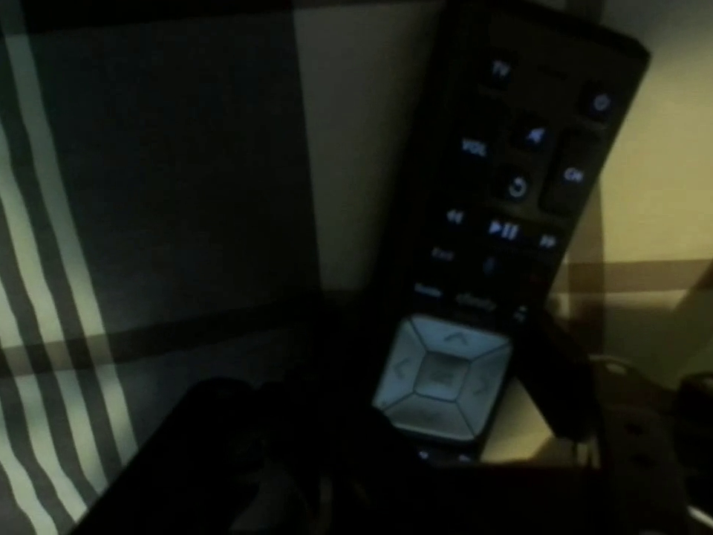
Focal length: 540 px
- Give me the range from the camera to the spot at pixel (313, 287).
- 147 mm
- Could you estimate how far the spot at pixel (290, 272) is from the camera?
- 145 mm
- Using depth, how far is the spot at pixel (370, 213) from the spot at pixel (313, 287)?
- 25 mm
